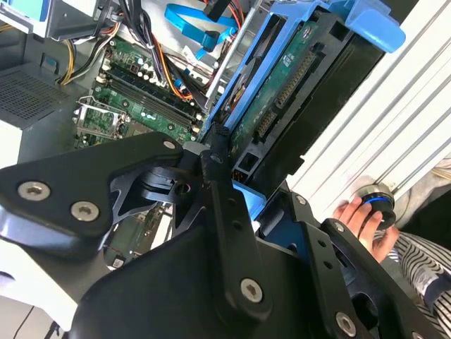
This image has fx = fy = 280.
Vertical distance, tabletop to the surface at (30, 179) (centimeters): 35.7
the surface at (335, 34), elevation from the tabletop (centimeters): 29.4
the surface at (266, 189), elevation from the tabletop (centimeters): 30.2
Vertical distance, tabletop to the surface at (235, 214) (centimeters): 34.4
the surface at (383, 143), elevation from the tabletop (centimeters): 0.0
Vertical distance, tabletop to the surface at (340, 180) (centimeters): 0.0
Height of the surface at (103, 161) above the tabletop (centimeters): 33.9
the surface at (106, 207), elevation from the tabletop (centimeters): 35.7
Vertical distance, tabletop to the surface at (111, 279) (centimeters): 37.5
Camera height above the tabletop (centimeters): 41.2
